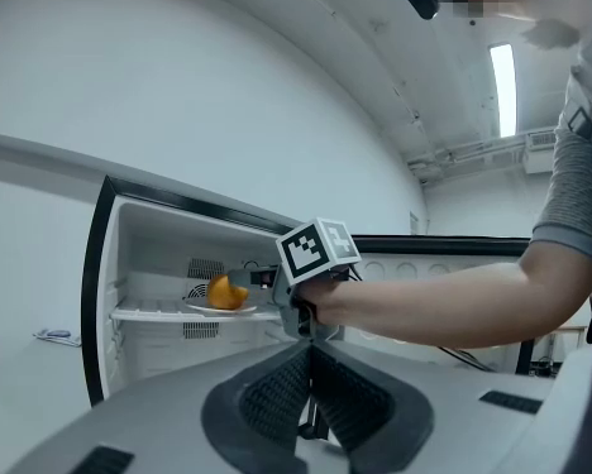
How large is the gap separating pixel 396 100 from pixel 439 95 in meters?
0.591

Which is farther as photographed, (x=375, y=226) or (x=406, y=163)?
(x=406, y=163)

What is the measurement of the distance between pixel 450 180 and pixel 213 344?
4.232 m

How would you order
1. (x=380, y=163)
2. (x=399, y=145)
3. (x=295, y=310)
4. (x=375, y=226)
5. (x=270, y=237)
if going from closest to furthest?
(x=295, y=310)
(x=270, y=237)
(x=375, y=226)
(x=380, y=163)
(x=399, y=145)

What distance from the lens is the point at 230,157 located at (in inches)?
38.43

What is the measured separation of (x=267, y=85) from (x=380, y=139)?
1.643 meters

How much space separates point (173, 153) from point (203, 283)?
71.9 cm

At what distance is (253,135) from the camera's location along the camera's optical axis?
3.501 feet

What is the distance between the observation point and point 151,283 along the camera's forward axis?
36.2 centimetres

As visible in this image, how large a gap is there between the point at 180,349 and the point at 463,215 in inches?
157.27

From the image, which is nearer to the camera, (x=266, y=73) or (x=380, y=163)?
(x=266, y=73)

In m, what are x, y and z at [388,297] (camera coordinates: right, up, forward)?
(0.100, -0.065, 0.186)

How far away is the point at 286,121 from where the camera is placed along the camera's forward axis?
1.229 m

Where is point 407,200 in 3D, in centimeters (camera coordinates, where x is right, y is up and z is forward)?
(167.2, 56.4, 257.4)

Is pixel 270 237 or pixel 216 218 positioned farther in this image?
pixel 270 237

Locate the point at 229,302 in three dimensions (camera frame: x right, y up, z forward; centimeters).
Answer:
(-12.1, -11.8, 32.6)

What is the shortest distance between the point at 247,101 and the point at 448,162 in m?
3.028

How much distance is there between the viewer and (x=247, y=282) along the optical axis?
277mm

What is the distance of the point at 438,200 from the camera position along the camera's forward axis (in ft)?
9.922

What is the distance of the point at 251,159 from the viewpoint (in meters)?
1.048

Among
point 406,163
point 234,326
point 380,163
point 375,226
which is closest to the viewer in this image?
point 234,326

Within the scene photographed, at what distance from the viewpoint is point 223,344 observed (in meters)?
0.445

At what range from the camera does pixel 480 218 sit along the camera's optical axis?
96.60 inches
